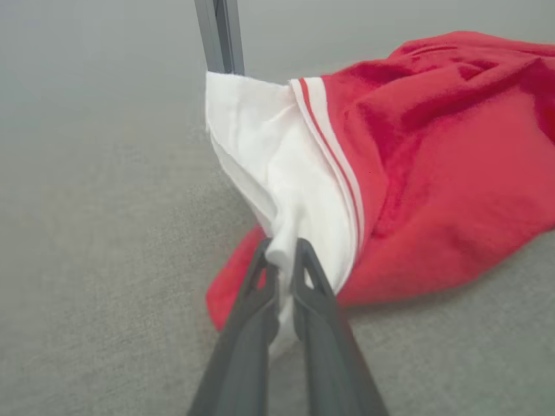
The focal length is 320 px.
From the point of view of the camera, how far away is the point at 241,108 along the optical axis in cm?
14.9

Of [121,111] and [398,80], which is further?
[121,111]

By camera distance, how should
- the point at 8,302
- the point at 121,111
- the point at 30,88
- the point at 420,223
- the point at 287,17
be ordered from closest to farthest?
1. the point at 420,223
2. the point at 8,302
3. the point at 121,111
4. the point at 30,88
5. the point at 287,17

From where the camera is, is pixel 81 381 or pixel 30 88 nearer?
pixel 81 381

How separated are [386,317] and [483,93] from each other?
0.412ft

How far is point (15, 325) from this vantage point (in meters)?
0.151

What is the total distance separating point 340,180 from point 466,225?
5.4 centimetres

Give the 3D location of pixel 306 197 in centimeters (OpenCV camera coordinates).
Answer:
(1.2, -0.4, 12.7)

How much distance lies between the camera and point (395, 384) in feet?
0.405

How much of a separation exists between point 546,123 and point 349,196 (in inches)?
4.98

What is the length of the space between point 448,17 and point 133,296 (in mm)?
874

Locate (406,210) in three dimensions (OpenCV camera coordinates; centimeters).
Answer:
(5.8, 0.1, 14.0)

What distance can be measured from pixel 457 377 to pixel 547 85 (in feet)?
0.523

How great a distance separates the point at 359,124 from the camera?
0.154 metres

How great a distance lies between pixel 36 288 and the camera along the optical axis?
0.165m

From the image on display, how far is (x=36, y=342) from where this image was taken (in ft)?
0.472

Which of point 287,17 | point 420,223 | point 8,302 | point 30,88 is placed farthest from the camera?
point 287,17

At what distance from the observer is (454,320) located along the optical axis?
14.0 centimetres

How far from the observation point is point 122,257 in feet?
0.576

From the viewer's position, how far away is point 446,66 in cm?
16.6

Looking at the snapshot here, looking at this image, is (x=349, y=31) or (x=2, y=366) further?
(x=349, y=31)

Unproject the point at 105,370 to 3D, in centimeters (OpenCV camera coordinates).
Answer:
(-7.4, 7.0, 13.3)

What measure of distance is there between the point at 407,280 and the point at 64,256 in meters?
0.181
